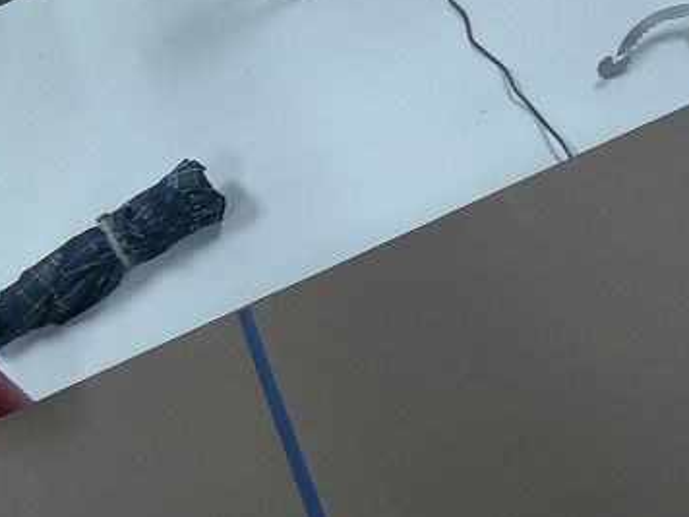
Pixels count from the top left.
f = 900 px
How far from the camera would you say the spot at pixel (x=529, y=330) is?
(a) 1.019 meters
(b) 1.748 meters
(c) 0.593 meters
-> (c) 0.593 meters
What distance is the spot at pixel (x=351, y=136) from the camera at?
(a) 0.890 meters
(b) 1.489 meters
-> (a) 0.890 meters
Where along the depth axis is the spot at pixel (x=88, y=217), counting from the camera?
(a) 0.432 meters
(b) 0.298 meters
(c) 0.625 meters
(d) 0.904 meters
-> (d) 0.904 meters
